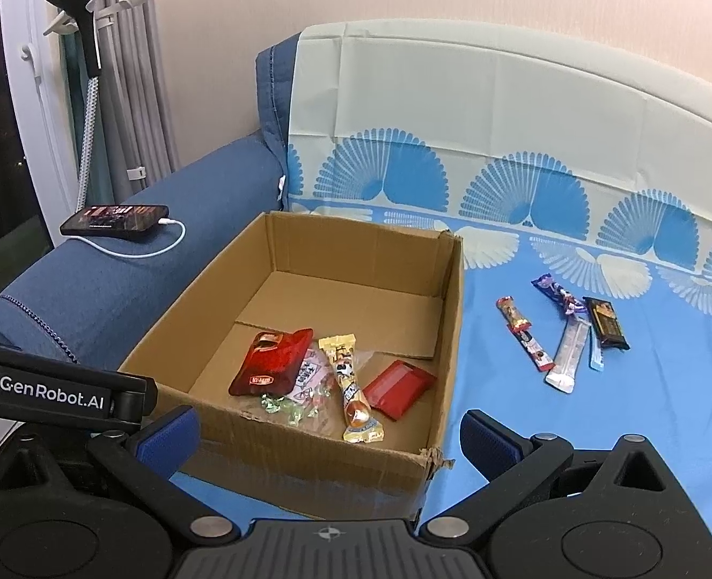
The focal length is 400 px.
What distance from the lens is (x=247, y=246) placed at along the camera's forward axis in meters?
0.53

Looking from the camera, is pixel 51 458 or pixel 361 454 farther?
pixel 361 454

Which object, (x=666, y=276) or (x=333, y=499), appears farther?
(x=666, y=276)

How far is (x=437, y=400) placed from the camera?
0.37 m

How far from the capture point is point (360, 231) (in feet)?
1.81

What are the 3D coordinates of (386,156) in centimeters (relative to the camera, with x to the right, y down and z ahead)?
(6.3, -26.5, 77.3)

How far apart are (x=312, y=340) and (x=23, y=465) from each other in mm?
423

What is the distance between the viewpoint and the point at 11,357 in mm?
77

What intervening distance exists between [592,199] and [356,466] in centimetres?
71.2

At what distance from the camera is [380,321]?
531mm

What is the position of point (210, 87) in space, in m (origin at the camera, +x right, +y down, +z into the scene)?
(-0.402, -0.584, 0.989)

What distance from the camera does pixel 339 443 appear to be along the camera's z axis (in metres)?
0.27

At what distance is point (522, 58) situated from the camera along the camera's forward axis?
0.63 metres

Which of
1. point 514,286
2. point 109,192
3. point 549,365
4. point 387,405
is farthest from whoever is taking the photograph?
point 109,192

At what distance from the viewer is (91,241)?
44.2cm

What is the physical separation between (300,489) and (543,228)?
0.68m

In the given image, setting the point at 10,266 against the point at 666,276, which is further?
the point at 10,266

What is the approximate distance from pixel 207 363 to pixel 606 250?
2.535 ft

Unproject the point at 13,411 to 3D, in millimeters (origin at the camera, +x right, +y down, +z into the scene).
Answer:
(-93, 32, 76)

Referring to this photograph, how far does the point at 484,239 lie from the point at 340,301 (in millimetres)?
349

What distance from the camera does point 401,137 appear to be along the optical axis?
75.1 centimetres

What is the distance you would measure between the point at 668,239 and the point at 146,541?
0.95 m

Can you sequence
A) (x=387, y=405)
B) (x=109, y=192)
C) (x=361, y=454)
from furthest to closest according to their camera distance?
1. (x=109, y=192)
2. (x=387, y=405)
3. (x=361, y=454)
